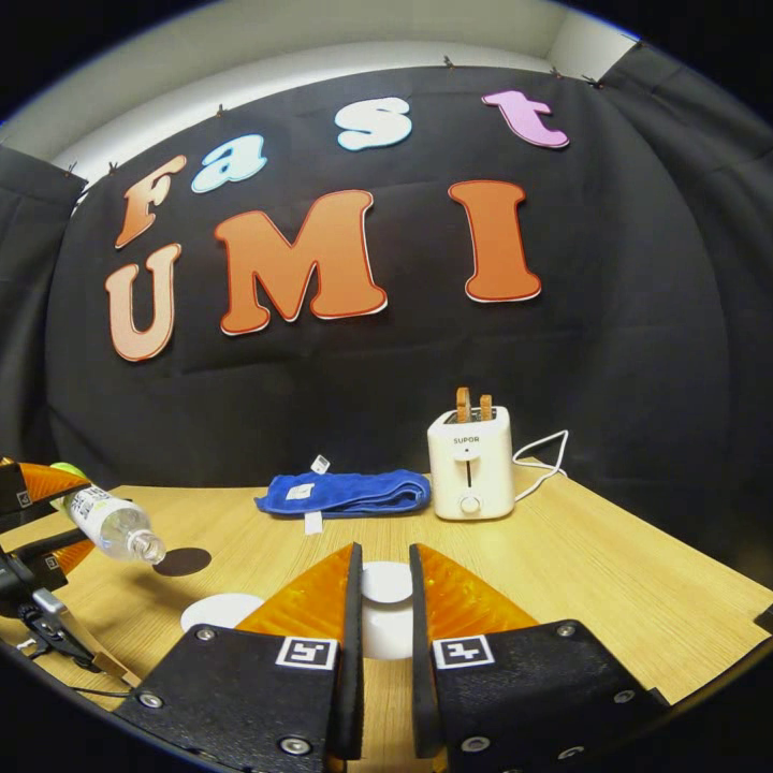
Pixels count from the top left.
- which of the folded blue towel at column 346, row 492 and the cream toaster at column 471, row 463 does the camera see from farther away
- the folded blue towel
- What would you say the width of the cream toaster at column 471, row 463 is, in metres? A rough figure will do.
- 0.11 metres
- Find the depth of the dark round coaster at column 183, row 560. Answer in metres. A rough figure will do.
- 0.37 metres
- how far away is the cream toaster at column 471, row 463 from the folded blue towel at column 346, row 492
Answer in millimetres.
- 236 millimetres
